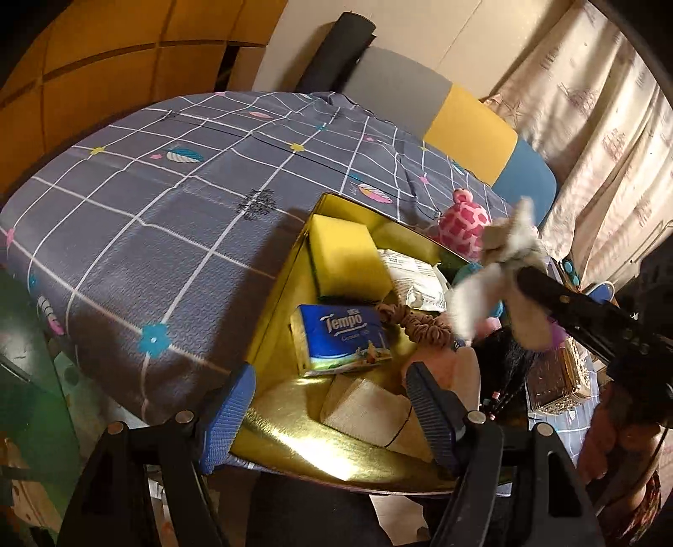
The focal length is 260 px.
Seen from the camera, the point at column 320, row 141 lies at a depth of 49.9 centimetres.
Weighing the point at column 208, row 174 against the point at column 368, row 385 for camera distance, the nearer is the point at column 368, row 385.
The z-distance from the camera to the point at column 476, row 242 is 33.4 centimetres.
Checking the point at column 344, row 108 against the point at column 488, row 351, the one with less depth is the point at column 488, row 351.
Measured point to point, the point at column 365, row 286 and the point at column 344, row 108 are 81.1 centimetres apart.
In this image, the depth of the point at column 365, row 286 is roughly 24.7 centimetres.
